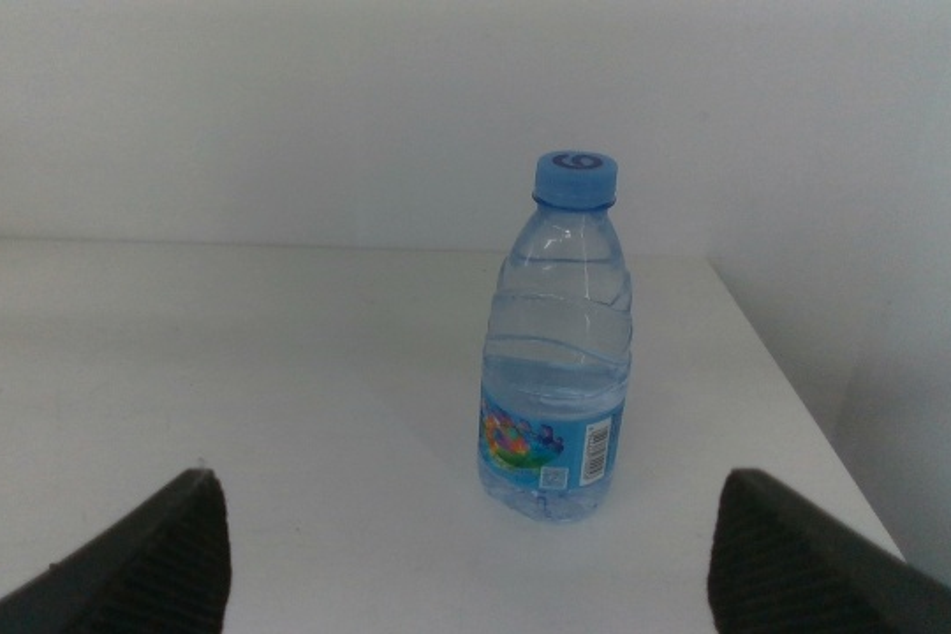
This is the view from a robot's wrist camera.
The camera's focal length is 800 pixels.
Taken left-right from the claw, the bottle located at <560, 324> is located 4.6 cm to the right.
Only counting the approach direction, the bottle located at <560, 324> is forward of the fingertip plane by 20.4 cm.
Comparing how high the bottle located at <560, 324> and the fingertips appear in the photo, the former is higher.
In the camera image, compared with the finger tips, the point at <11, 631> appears lower.
